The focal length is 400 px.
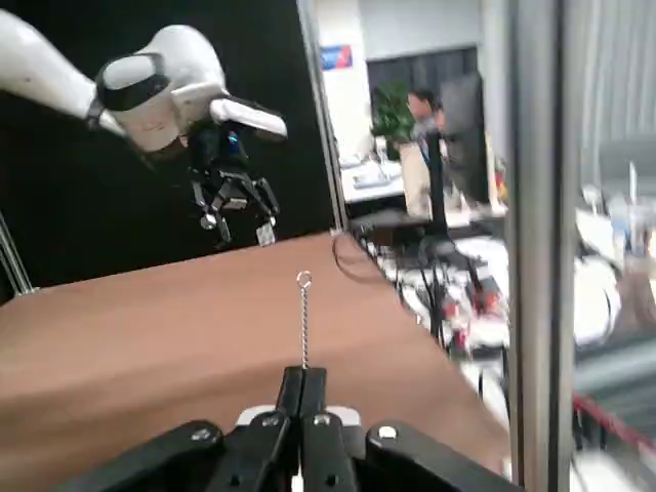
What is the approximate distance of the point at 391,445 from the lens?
9.7cm

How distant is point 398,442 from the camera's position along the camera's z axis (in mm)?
98

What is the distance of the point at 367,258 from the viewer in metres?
1.165

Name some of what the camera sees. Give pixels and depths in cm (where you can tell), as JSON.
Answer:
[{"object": "upright silver post", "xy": [540, 256], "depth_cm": 25.3}, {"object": "green plant", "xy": [392, 113]}, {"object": "pale wall", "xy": [410, 29]}, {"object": "person", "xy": [422, 111]}]

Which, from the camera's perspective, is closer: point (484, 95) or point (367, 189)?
point (484, 95)

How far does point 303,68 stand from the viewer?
1.302 metres

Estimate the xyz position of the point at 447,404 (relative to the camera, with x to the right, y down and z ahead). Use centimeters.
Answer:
(16.5, 22.0, 55.4)

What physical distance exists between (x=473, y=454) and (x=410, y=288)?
0.483 m

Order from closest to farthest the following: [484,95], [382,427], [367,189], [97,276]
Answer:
1. [382,427]
2. [484,95]
3. [97,276]
4. [367,189]

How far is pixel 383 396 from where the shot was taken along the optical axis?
59.2 centimetres

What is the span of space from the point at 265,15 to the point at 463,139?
728 mm

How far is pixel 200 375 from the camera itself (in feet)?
2.359

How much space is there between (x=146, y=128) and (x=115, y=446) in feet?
1.494

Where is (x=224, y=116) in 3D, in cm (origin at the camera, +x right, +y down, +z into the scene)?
(-12.3, -15.5, 46.6)

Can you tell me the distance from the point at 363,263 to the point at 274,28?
0.800m

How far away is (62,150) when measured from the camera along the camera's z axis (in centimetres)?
129.3

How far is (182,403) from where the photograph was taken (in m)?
0.648
